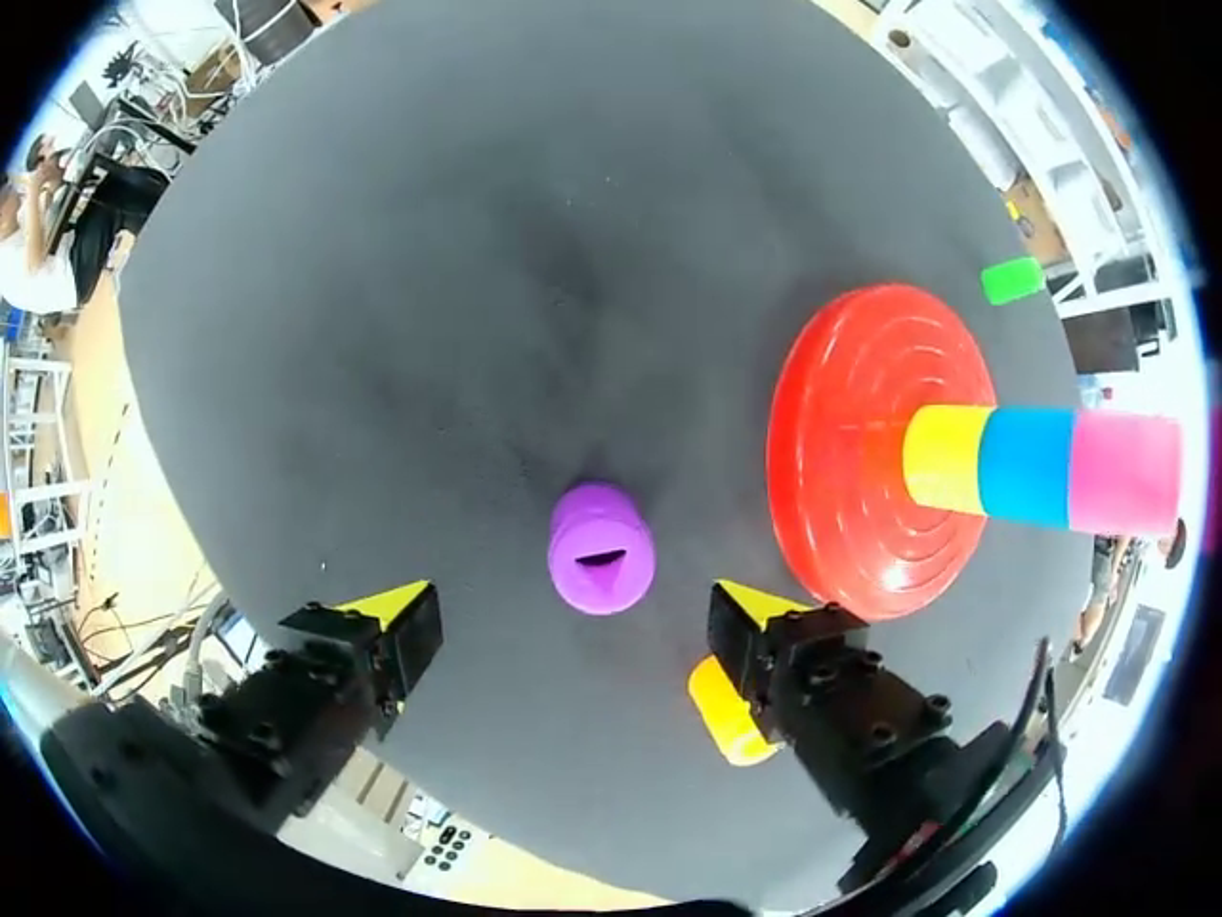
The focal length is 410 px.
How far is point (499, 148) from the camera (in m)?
0.151
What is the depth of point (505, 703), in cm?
16.4
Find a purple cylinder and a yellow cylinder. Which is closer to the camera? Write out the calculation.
Purple cylinder: at (602, 547), depth ≈ 10.7 cm
Yellow cylinder: at (726, 709), depth ≈ 13.0 cm
Depths: 10.7 < 13.0
Closer to the camera: purple cylinder
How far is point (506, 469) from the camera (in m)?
0.158
